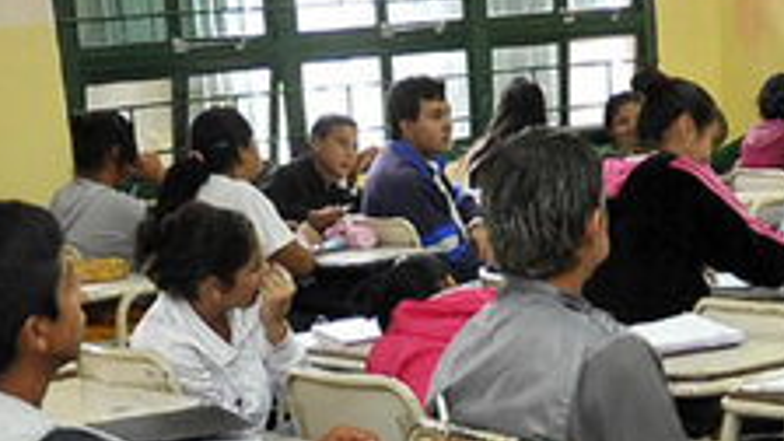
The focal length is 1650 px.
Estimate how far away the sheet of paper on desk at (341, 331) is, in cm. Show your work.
Endpoints: (309, 335), (381, 330)
True size: about 15.8 cm
Size in the image = sqrt((381 - 309)^2 + (335 - 330)^2) = 72 px
Depth = focal length * true size / size in the image = 1650 * 15.8 / 72 = 362.1 cm
